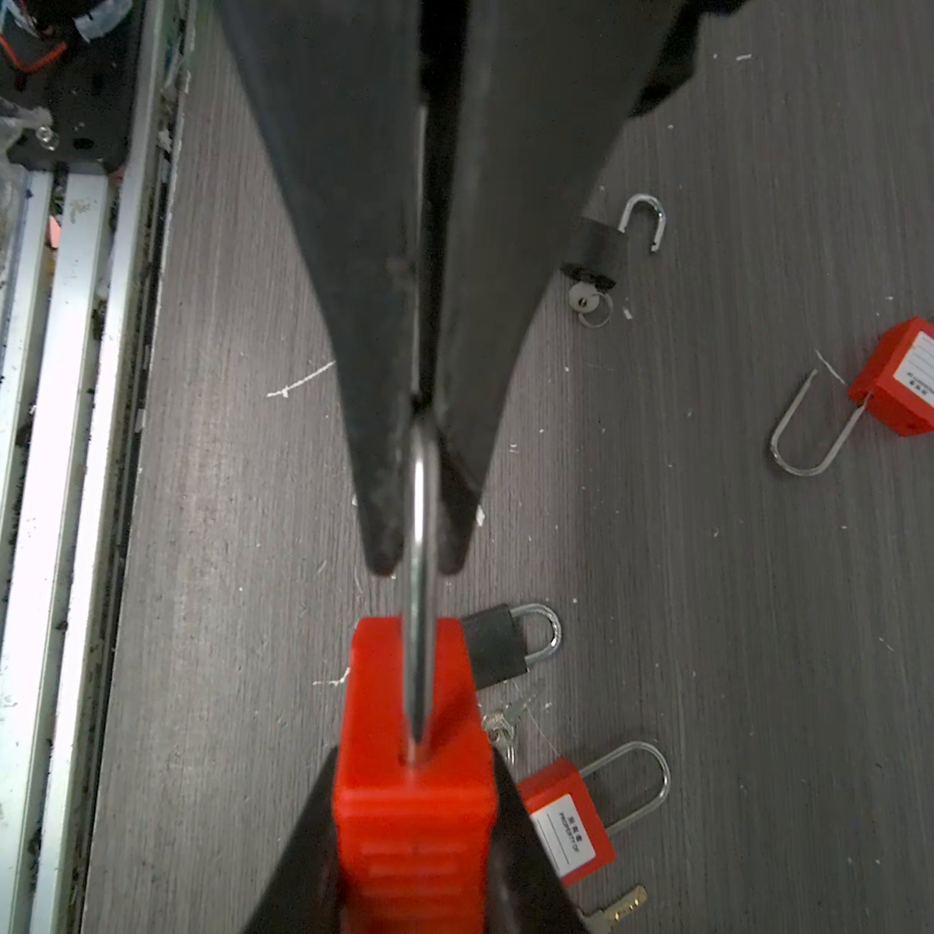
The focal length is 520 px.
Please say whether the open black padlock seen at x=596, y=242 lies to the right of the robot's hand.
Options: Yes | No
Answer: Yes
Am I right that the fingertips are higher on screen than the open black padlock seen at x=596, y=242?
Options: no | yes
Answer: no
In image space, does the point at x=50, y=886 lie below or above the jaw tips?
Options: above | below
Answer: below
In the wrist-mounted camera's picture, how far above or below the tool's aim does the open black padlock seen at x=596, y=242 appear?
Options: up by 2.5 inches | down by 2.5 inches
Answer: up by 2.5 inches
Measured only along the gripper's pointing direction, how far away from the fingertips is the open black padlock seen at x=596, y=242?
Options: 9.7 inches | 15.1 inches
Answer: 9.7 inches
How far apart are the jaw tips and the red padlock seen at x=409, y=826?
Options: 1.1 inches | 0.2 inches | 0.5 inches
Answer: 1.1 inches
